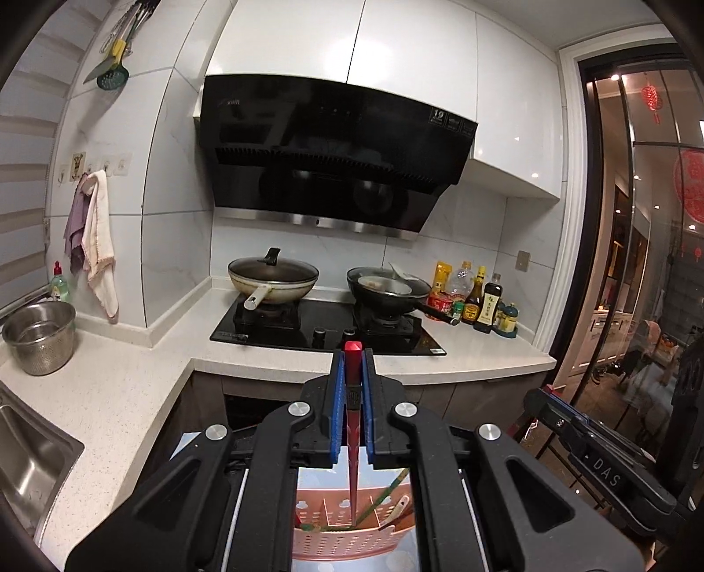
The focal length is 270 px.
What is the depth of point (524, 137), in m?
0.79
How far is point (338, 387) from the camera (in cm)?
9.2
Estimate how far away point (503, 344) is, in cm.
100.0
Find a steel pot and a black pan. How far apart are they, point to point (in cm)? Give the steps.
Steel pot: at (269, 279), depth ≈ 82.3 cm
Black pan: at (385, 302), depth ≈ 90.3 cm
Difference across the image ≈ 37.7 cm
Depth difference = 90.3 - 82.3 = 8.0 cm
Distance = √(difference across the image² + depth difference²) = √(37.7² + 8.0²) = 38.5 cm
